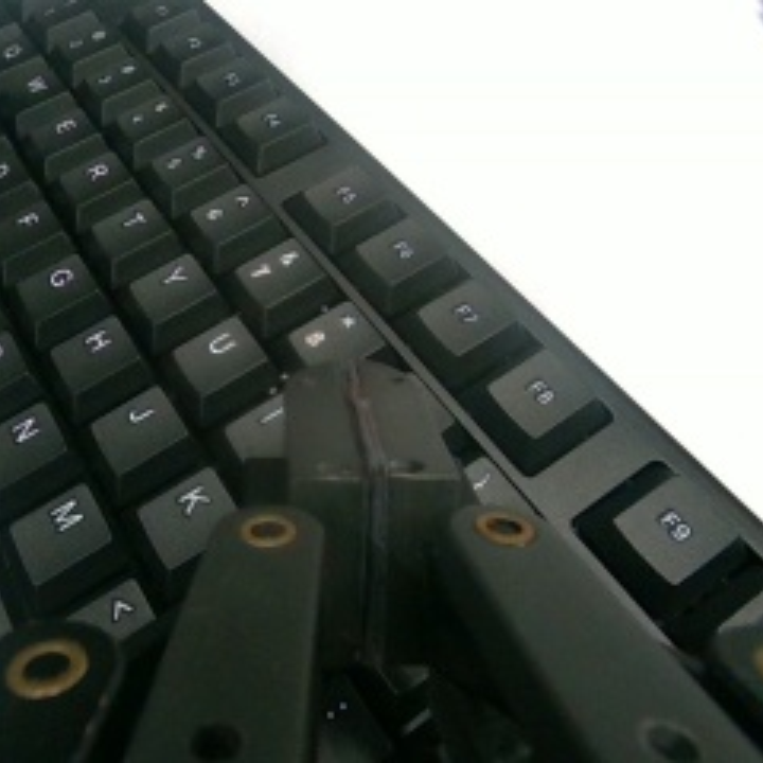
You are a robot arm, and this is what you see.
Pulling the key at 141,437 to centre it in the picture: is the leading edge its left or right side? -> Right
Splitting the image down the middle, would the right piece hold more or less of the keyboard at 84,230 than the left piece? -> Less
